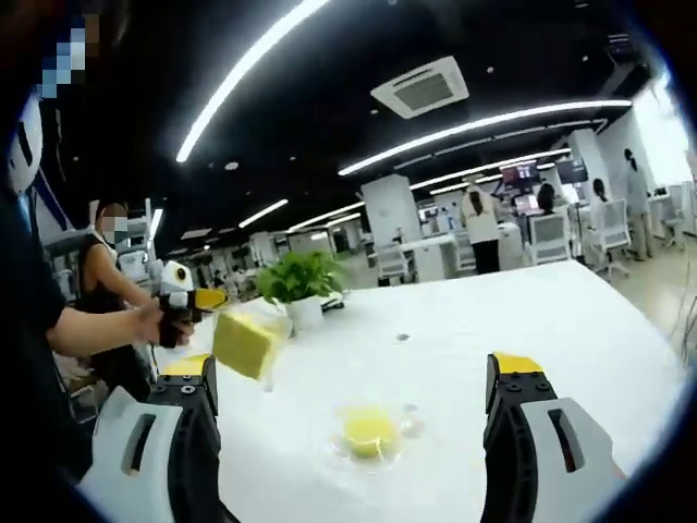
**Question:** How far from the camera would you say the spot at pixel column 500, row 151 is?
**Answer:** 4793 millimetres from the camera.

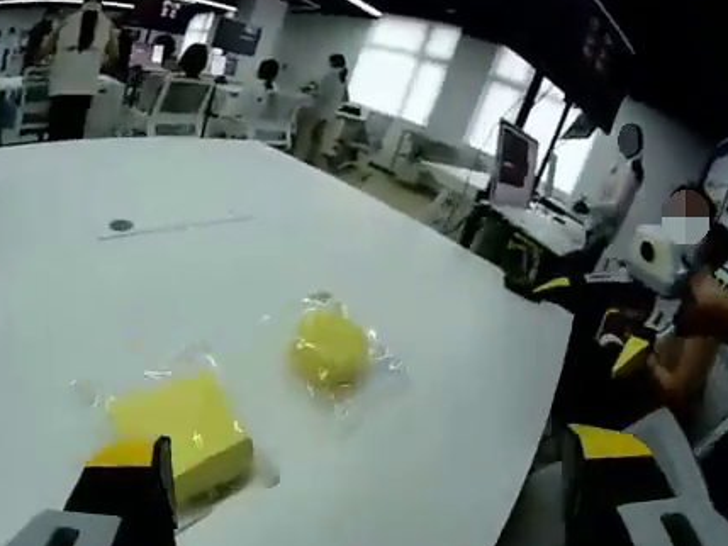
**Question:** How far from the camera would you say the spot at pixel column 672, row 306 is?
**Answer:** 263 millimetres from the camera.

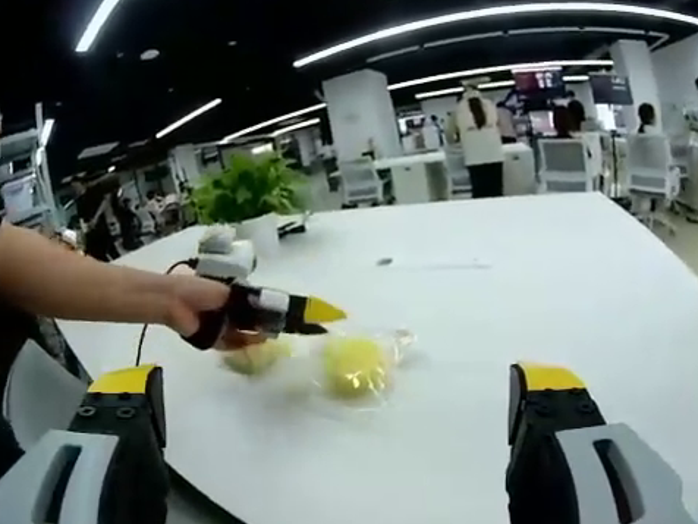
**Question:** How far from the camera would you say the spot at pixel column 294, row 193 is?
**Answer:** 951 millimetres from the camera.

